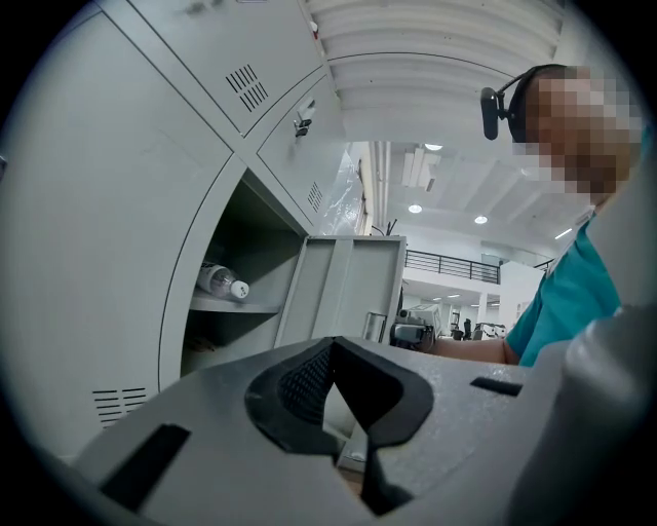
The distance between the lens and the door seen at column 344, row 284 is 381 mm.
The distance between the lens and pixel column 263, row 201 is 282 mm.
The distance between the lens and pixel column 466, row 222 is 4568 mm.
